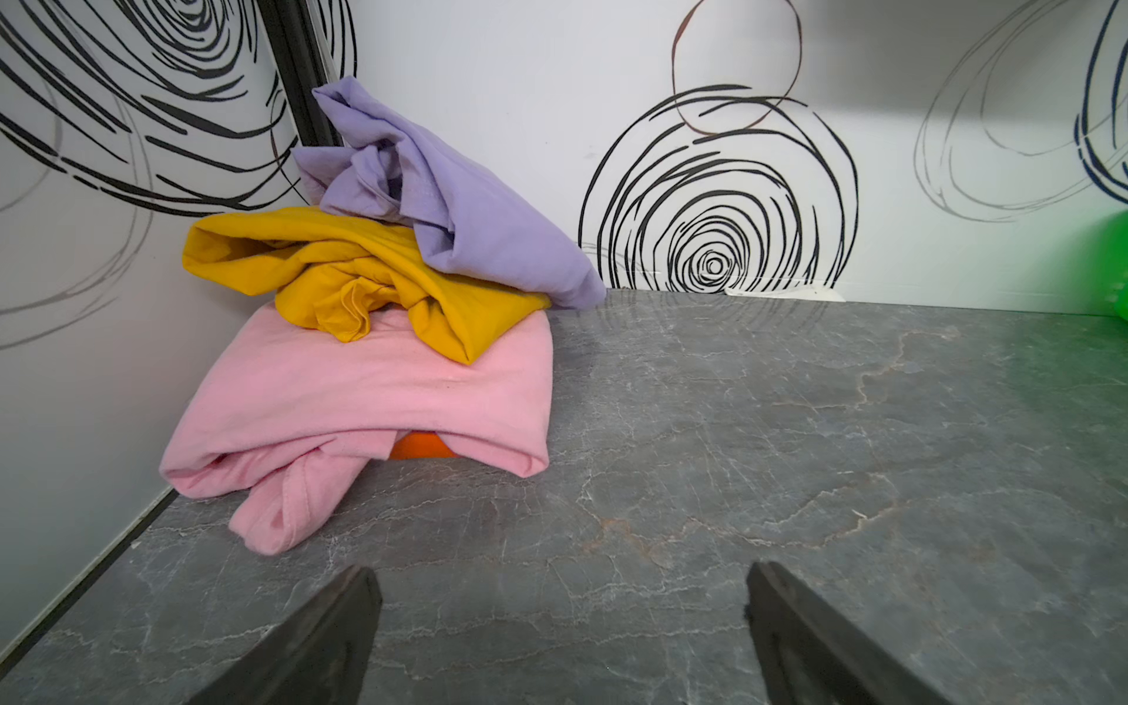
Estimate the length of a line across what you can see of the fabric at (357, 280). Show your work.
Physical size ≈ 21.6 cm
Endpoints: (187, 239), (519, 320)
Apparent size = √((519 − 187)² + (320 − 239)²) = 342 px
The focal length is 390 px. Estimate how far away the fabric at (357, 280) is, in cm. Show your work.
Distance from the camera = focal length × physical size / apparent size = 390 × 21.6 / 342 = 24.6 cm
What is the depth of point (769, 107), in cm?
39.5
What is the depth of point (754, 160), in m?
0.421
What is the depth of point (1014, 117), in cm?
38.1
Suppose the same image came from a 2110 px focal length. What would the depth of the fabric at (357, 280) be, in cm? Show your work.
Distance from the camera = focal length × physical size / apparent size = 2110 × 21.6 / 342 = 133.3 cm
